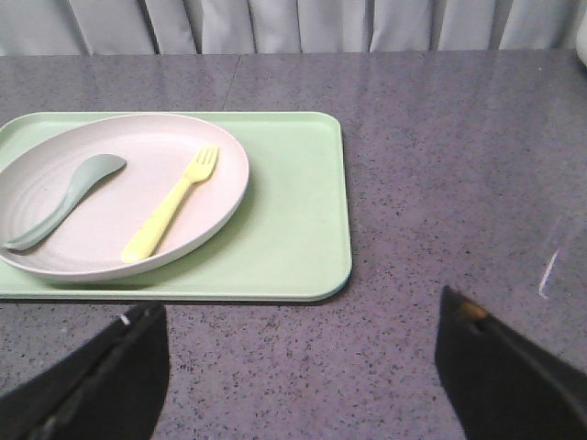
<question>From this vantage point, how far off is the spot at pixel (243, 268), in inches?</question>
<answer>14 inches</answer>
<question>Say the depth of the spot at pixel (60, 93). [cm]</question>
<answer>60 centimetres</answer>
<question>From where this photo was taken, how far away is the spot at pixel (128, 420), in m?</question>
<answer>0.09 metres</answer>
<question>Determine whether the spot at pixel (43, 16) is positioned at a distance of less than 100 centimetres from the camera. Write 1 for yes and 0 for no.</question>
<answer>1</answer>
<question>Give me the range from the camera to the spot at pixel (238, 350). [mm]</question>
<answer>297 millimetres</answer>
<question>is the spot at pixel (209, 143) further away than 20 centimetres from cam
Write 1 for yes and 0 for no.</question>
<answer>1</answer>
